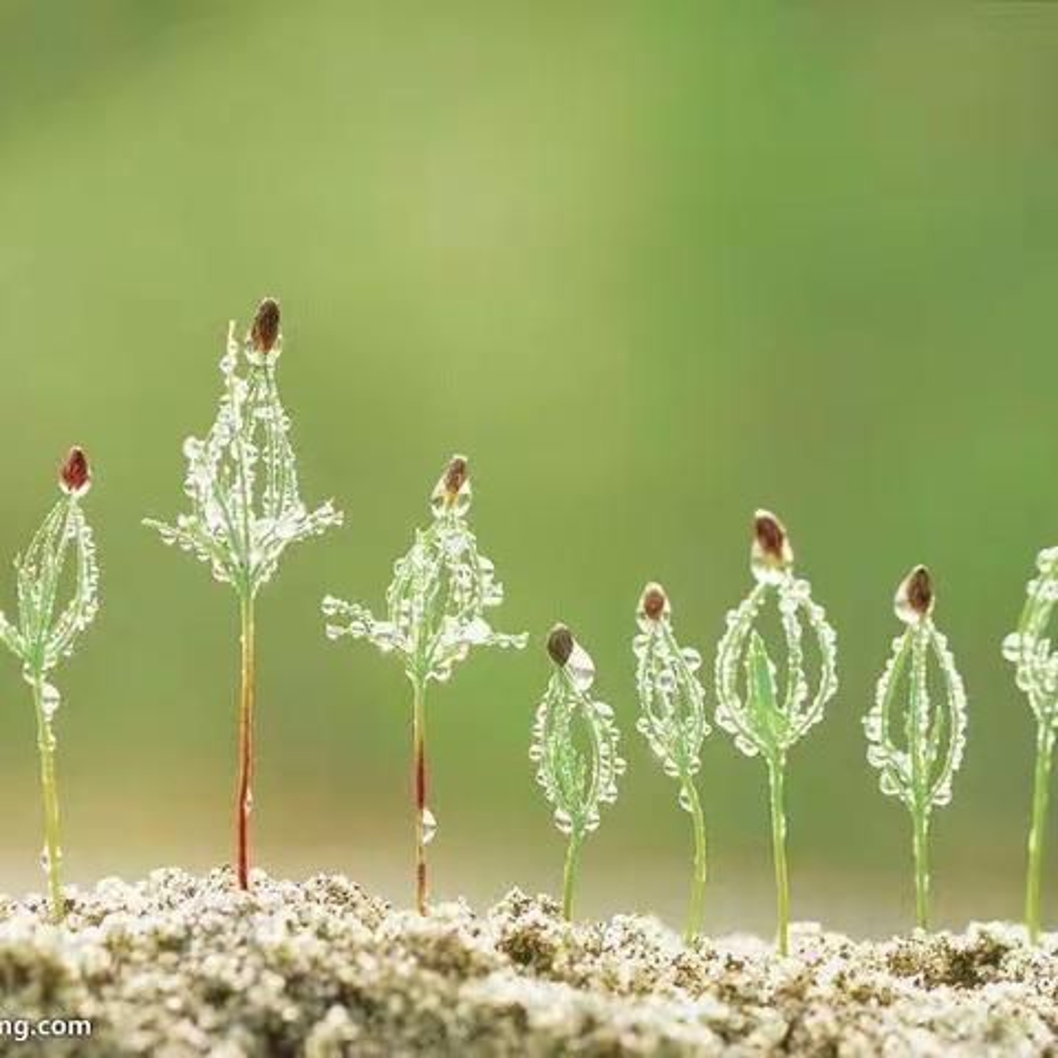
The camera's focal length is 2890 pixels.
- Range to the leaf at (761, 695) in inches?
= 13
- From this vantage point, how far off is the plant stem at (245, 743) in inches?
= 13
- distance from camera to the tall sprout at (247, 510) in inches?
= 13
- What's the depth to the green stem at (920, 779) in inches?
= 13
